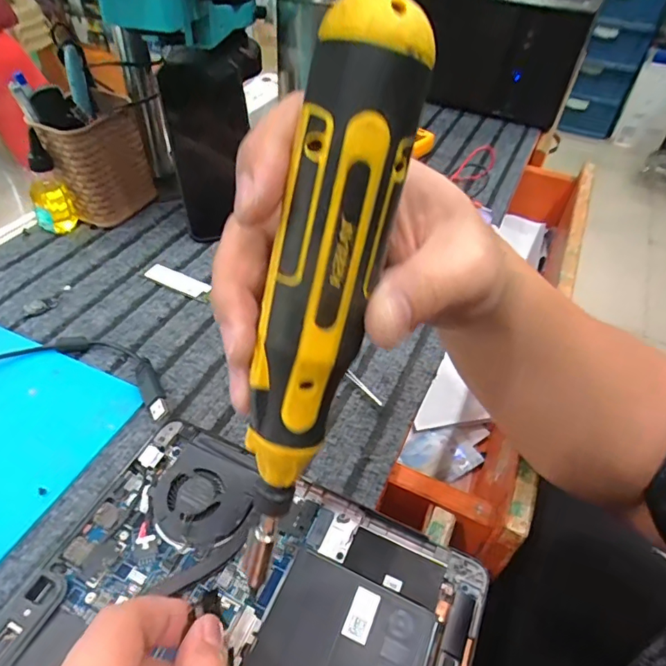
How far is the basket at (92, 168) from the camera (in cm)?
50.9
